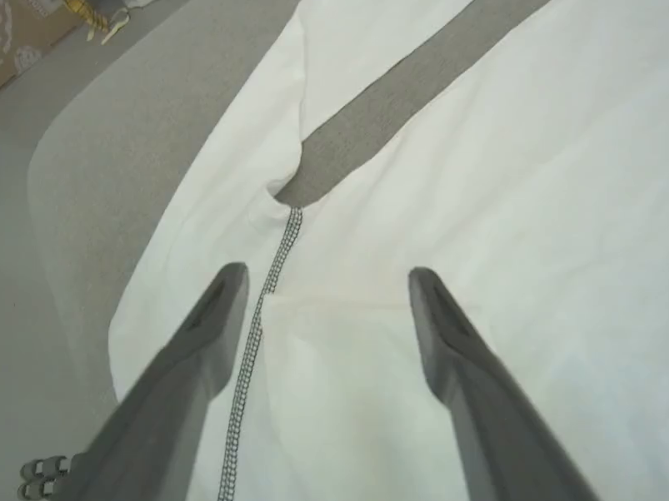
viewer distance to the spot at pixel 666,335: 154 millimeters
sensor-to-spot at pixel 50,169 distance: 339 millimeters
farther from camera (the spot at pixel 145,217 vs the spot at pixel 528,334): The spot at pixel 145,217
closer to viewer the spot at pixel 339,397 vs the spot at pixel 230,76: The spot at pixel 339,397
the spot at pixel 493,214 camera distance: 192 millimeters
